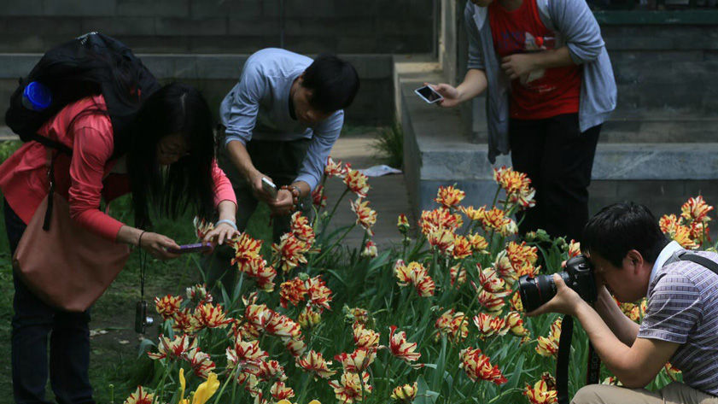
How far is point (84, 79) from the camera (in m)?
8.285
